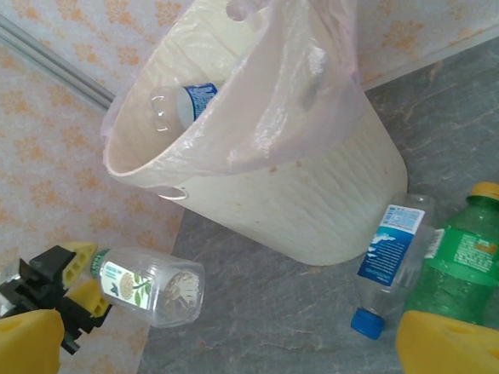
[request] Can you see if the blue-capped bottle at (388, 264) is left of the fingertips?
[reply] No
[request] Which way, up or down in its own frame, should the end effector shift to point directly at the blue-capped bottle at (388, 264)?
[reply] It's down.
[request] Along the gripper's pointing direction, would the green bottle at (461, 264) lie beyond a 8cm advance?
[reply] Yes
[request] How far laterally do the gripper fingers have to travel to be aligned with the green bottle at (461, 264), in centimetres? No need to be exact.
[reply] That's 21cm to the right.
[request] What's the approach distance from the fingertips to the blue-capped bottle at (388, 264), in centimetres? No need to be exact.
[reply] 21cm from the fingertips.
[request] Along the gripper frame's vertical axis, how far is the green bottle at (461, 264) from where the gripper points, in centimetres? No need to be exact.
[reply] It's 11cm down.
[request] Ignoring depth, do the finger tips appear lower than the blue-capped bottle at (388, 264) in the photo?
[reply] Yes.
